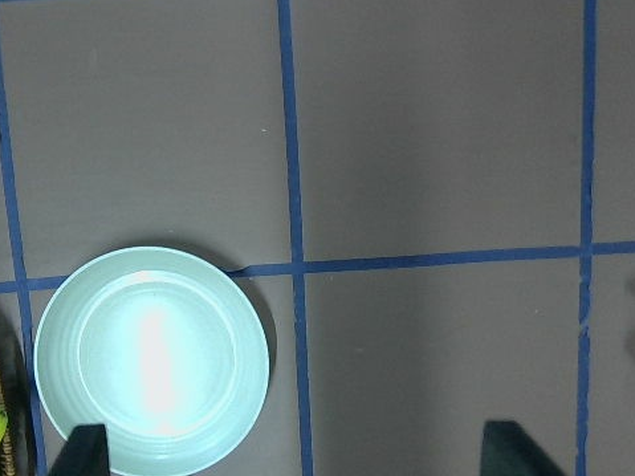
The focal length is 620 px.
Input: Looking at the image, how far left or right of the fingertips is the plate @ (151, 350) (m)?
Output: 0.103 metres to the left
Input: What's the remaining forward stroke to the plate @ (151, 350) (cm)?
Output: roughly 35.5 centimetres
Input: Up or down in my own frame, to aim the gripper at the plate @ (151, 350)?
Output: down
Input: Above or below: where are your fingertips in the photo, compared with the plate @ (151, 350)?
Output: below
